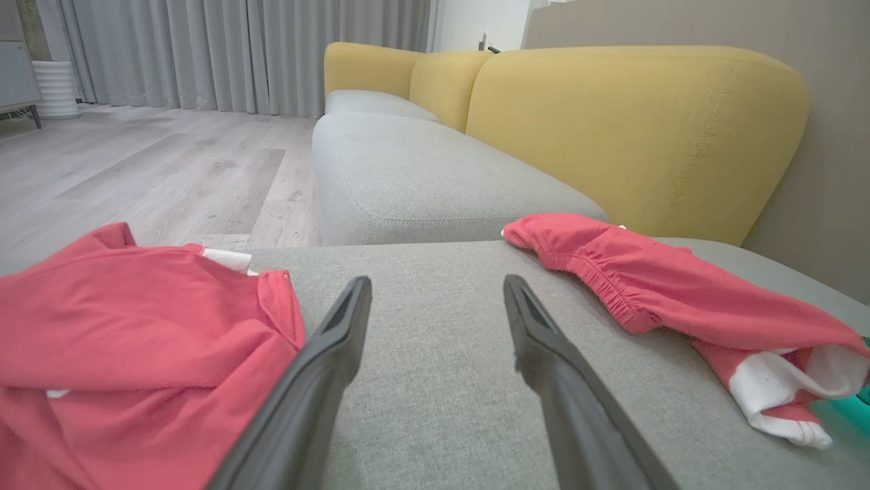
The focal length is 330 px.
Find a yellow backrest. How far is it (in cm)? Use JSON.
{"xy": [663, 126], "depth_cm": 63.7}
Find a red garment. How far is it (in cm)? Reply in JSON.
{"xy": [146, 329], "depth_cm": 14.2}
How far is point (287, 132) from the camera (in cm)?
245.3
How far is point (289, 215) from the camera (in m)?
1.23
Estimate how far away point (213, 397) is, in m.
0.12
